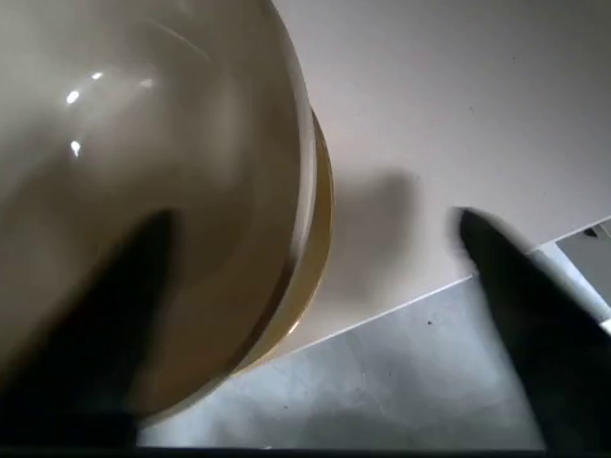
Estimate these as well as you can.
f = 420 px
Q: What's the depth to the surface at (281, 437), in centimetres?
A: 61 centimetres
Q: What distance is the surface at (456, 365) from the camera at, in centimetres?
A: 56 centimetres
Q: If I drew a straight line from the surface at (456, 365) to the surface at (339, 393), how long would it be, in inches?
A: 6 inches
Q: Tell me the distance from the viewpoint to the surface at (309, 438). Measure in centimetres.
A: 61 centimetres
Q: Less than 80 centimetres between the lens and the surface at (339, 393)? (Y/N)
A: Y
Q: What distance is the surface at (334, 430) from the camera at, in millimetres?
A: 598 millimetres
